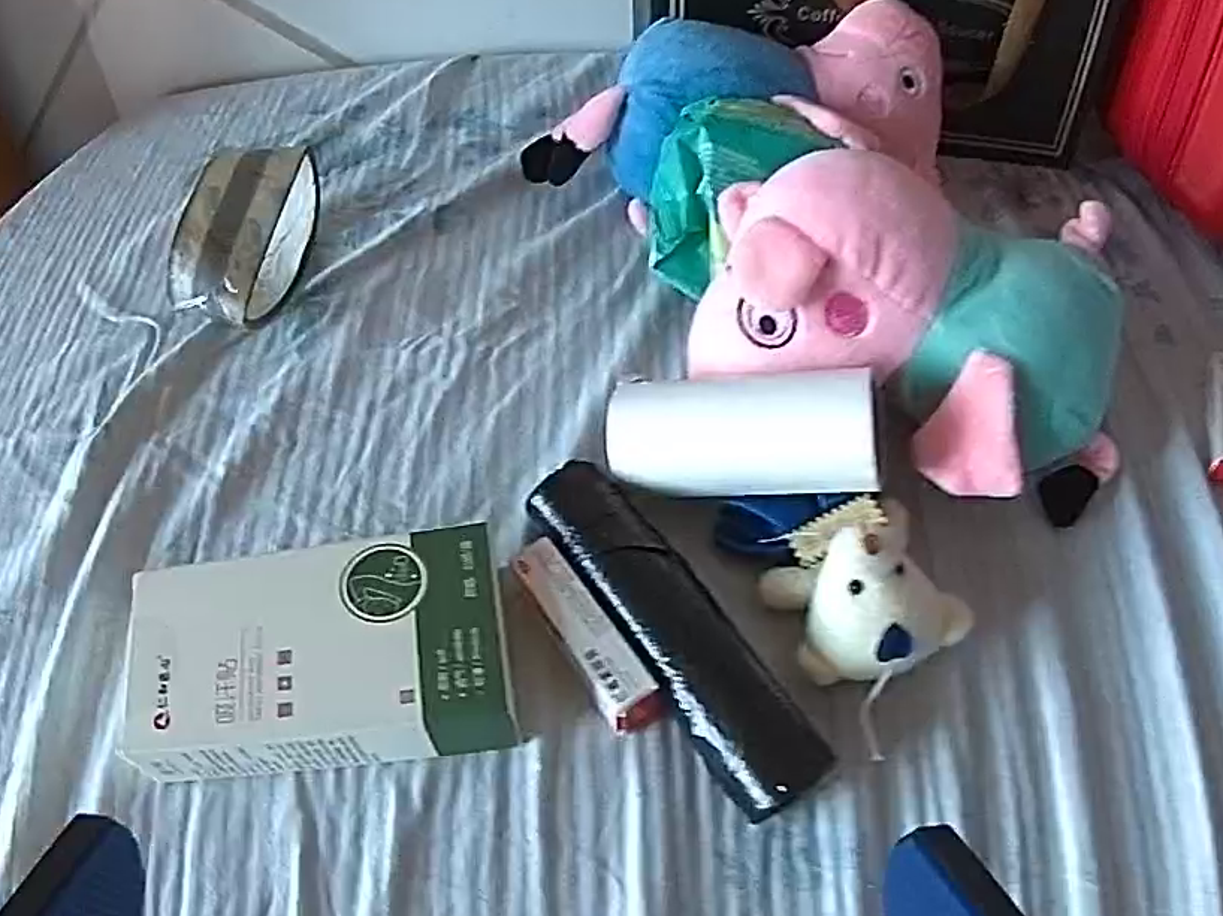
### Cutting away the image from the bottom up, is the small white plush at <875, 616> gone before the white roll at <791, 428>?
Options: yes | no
yes

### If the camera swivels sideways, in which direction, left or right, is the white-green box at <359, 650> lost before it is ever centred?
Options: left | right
right

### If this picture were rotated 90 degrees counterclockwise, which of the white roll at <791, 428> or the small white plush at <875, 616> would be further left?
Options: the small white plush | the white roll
the white roll

